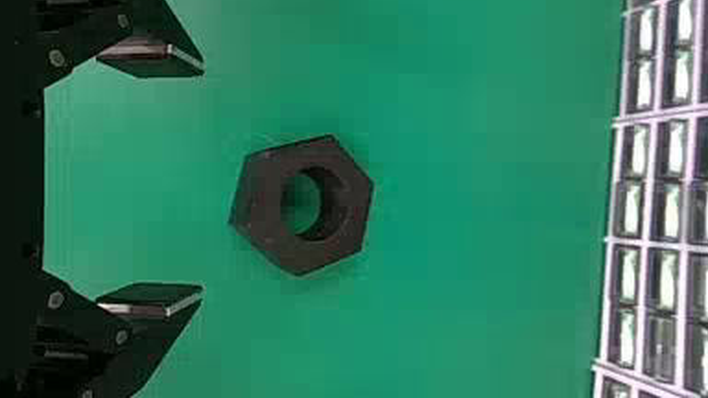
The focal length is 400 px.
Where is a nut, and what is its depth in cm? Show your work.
Position in the image: (262, 205)
Edge pixels: (231, 224), (371, 191)
Size in pixels = √((371 − 231)² + (224 − 191)²) = 144 px
Real size ≈ 9.8 cm
Depth = focal length × real size ÷ size in pixels = 400 × 9.8 ÷ 144 = 27.2 cm
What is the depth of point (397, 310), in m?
0.36
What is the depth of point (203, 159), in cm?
28.1
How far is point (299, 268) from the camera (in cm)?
26.1
